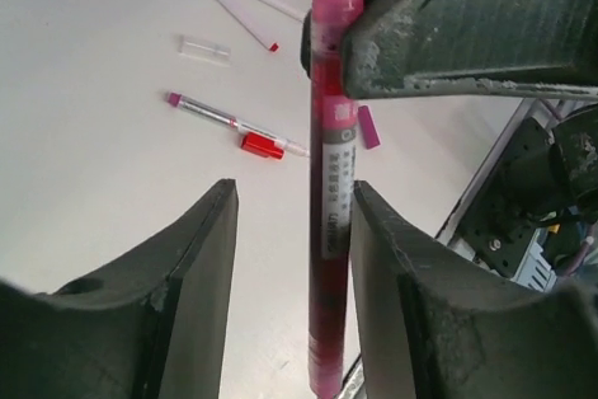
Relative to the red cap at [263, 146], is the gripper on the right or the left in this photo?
Right.
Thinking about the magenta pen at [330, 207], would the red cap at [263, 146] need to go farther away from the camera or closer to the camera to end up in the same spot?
Closer.
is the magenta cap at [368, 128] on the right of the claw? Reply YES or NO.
YES.
